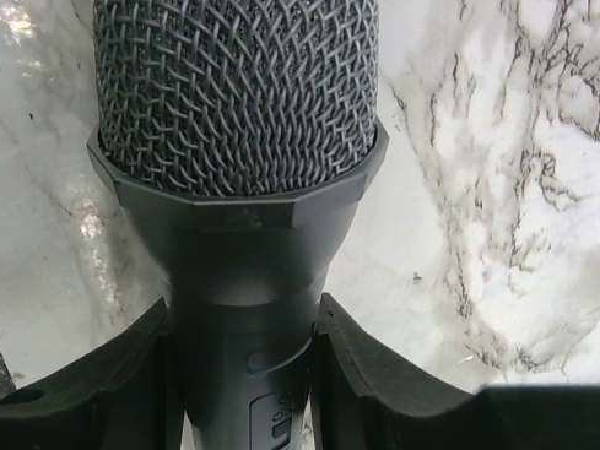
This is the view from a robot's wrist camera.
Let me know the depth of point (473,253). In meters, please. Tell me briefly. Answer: Around 0.189 meters.
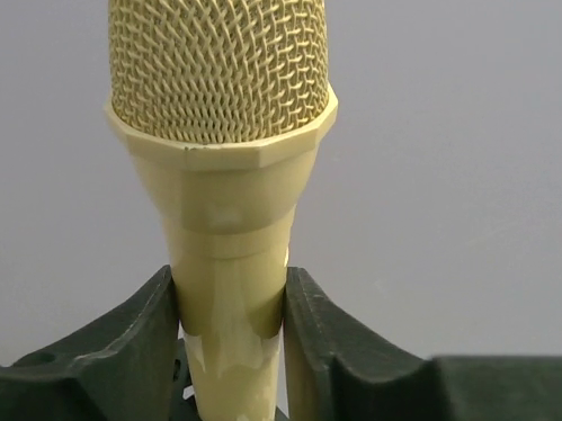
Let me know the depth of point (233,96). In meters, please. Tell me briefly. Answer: Around 0.081 meters.
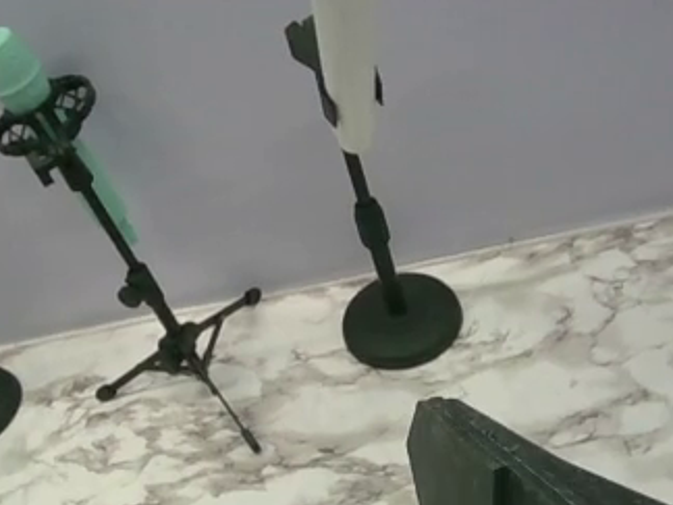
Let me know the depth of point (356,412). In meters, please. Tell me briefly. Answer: Around 0.719 meters.
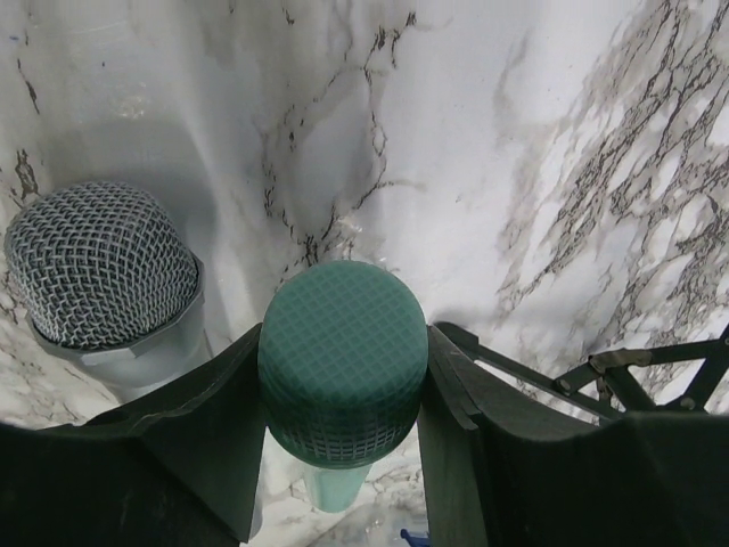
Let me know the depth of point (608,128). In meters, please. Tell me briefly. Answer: Around 0.167 meters.
